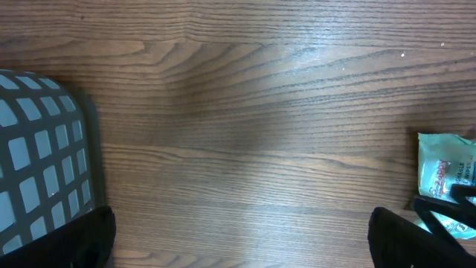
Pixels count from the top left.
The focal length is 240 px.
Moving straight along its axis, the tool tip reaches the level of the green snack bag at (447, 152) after 14.7cm.
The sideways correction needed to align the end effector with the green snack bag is 22.0cm to the right.
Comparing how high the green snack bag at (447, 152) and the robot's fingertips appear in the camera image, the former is higher.
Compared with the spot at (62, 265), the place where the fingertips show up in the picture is higher.
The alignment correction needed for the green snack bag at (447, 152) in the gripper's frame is 22.0cm to the right and 5.5cm down.
